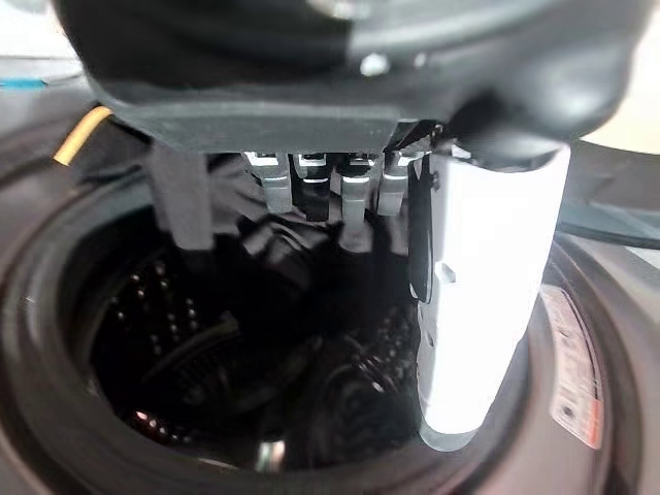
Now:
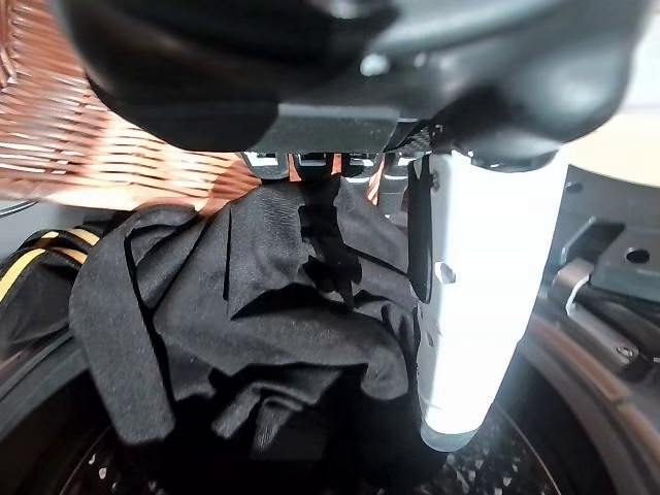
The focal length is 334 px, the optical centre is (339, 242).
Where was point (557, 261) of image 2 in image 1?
hidden
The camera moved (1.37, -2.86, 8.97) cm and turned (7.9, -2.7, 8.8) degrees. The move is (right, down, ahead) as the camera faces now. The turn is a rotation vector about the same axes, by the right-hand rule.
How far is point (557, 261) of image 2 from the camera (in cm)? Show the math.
Same point in image 1: hidden, so can't triangulate
Depth ≈ 27.3 cm
